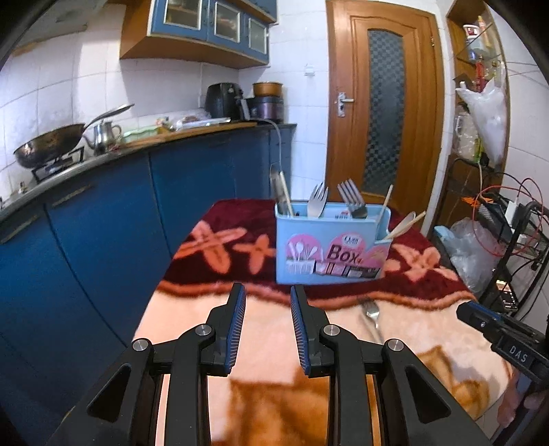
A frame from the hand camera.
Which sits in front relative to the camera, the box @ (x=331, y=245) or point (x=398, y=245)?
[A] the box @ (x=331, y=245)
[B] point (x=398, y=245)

A

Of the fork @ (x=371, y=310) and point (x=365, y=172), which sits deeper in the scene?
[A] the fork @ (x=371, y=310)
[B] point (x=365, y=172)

B

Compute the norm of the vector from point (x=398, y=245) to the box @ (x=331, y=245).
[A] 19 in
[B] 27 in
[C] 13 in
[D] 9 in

D

